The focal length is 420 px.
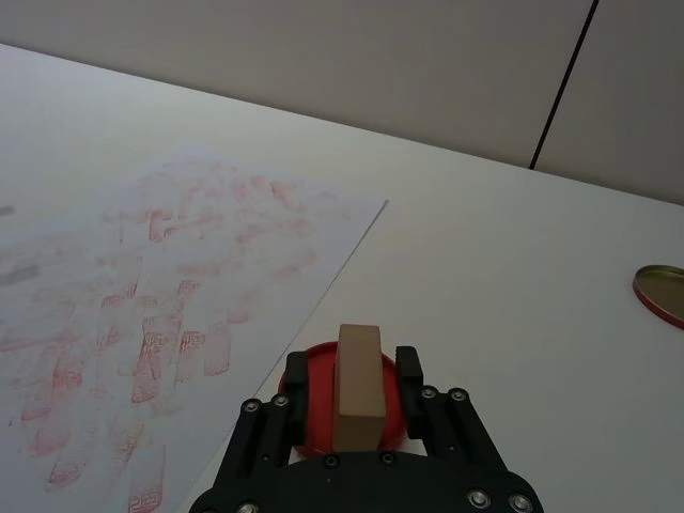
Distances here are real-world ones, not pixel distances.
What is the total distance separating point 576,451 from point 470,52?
35.5cm

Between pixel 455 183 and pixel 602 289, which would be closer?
pixel 602 289

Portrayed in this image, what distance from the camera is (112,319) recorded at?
0.773 ft

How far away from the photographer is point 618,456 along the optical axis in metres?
0.204

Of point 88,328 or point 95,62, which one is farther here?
point 95,62

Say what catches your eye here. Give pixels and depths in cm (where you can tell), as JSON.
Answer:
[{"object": "stamp", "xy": [357, 387], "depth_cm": 15.8}, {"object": "red dish", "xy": [314, 376]}]

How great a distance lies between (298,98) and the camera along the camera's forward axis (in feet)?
1.639

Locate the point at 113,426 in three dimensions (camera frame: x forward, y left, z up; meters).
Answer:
(0.189, 0.102, -0.077)

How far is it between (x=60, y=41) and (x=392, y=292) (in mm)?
600

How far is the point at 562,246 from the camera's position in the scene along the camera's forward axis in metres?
0.340

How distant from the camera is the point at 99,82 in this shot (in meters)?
0.518

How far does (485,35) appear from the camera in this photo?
1.282ft

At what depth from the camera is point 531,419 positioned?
21.5cm

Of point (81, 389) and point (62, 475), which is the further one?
point (81, 389)

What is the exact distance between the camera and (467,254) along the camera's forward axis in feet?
1.047

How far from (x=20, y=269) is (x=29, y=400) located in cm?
10.1

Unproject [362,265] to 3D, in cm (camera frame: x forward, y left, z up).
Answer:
(29.8, -1.6, -0.6)

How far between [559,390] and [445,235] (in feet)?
0.472
